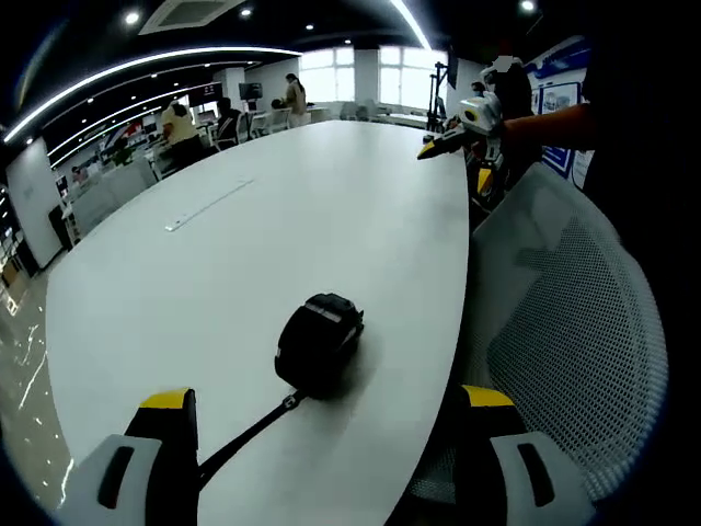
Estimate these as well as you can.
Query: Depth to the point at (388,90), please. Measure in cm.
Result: It's about 372.6cm away.
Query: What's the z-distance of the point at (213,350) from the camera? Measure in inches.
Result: 9.3in or so.
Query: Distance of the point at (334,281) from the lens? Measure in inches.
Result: 11.9in or so.
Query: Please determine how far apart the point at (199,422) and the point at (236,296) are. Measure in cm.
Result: I'd say 17.1cm.
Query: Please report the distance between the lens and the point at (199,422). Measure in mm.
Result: Roughly 176mm from the viewpoint.
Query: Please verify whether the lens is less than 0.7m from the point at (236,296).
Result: yes
